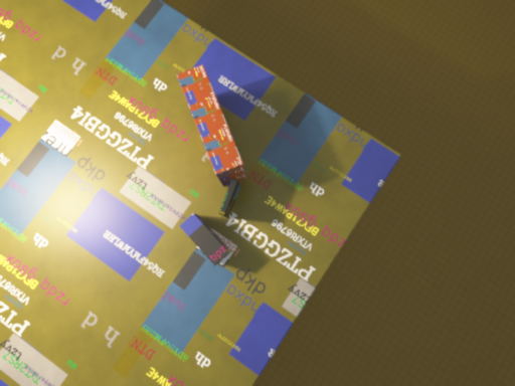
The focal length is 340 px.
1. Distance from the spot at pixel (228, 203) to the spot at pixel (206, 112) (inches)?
5.3
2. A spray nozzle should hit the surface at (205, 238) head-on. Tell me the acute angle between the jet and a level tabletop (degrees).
89
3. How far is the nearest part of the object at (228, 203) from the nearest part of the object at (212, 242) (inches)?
1.1
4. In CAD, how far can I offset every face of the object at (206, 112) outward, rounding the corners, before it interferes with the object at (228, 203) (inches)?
0.2
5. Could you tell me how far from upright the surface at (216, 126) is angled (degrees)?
90
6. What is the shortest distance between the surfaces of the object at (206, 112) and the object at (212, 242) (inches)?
2.5
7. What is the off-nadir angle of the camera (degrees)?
8
